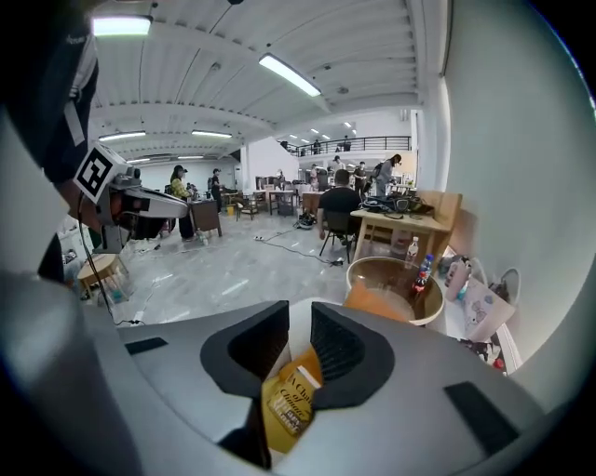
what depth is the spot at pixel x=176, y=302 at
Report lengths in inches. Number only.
40.3
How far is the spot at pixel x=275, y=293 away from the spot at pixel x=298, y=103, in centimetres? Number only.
359.0
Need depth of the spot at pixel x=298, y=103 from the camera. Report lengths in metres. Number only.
2.428
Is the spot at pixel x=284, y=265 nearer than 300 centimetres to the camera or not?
Yes.
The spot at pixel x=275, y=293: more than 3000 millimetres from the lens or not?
No.
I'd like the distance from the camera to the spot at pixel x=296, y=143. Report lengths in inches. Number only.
201.8
